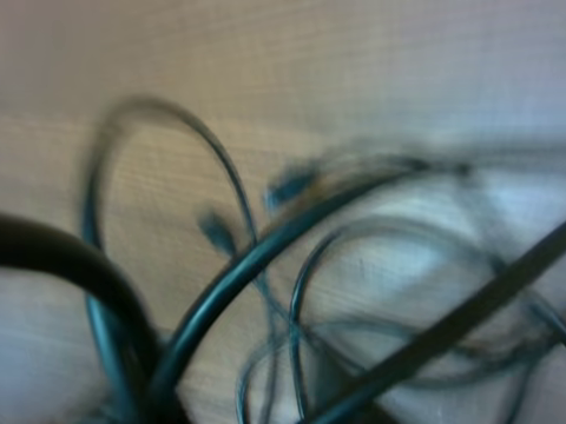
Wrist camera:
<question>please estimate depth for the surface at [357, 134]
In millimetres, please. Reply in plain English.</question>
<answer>Close to 234 mm.</answer>
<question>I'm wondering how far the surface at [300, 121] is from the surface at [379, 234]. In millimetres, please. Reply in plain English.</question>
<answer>Around 89 mm.</answer>
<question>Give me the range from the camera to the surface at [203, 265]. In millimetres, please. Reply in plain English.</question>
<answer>The surface at [203, 265] sits about 266 mm away.</answer>
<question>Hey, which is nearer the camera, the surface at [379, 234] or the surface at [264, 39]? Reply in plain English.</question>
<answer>The surface at [379, 234] is closest.</answer>
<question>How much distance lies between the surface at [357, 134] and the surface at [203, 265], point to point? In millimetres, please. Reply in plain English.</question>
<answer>Roughly 135 mm in a straight line.</answer>
